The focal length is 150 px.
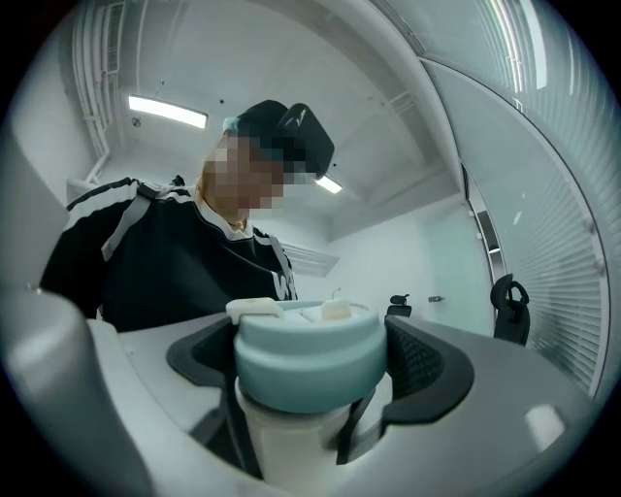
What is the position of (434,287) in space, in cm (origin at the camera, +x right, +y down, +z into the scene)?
(175.5, 58.7, 173.7)

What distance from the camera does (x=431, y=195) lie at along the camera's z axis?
199.9cm

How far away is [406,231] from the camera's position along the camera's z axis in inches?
90.50

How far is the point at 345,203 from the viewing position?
3.54 m

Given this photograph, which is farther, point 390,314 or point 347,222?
point 347,222

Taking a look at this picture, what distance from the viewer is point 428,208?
2017 mm

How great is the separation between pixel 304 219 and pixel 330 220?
0.91m

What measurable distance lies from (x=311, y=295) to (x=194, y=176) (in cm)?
366.5

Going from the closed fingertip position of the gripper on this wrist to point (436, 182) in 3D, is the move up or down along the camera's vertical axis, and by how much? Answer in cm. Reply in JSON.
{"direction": "up", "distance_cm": 117.1}

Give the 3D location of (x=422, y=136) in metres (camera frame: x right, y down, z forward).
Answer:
(1.790, -1.824, 1.722)

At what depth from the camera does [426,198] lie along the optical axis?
2066 mm

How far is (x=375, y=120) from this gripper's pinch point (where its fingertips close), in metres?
2.62

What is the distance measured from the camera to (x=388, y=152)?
216.6cm

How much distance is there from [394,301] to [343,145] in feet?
8.48

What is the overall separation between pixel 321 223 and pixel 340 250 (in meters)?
0.92

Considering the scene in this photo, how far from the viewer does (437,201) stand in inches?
74.96

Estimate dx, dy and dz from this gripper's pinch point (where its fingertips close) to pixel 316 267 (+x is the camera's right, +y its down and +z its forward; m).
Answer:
(0.091, 0.438, 3.460)

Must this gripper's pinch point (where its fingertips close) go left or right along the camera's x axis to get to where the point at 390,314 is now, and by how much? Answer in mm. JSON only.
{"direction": "right", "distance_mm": 1152}

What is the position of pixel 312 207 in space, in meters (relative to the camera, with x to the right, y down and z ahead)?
(-0.012, -1.045, 3.721)

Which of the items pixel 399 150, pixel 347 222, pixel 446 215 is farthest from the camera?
pixel 347 222

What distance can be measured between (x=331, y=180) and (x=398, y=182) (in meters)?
1.52

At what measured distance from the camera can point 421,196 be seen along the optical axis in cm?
214.6

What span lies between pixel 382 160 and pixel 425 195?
1.00 m

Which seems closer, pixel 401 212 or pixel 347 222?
pixel 401 212

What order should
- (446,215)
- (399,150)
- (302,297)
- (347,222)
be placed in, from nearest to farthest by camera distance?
(446,215) → (399,150) → (302,297) → (347,222)

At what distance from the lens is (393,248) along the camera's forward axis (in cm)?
244.0

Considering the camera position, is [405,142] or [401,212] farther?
[401,212]
